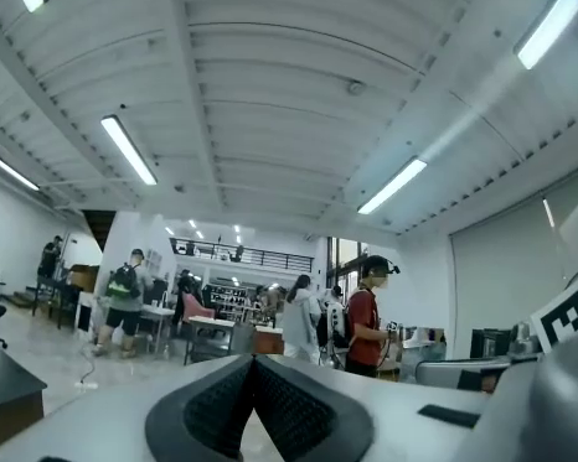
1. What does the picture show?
A wide-angle view of a large white indoor workspace with several people, cluttered tables and an upper level with a railing, seen past a dark gripper.
2. Measure the straight-line distance from the surface at x=207, y=145 to the hall ahead located at x=142, y=375. (Unit: meters)
about 2.88 m
3. What distance separates the hall ahead located at x=142, y=375 from the camera in meters?
about 1.34 m
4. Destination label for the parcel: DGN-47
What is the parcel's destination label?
The parcel's destination label is DGN-47.
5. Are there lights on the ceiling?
Yes, several long ones.
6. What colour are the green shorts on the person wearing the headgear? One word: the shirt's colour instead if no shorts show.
Red
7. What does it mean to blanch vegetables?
Boil briefly, then chill quickly.
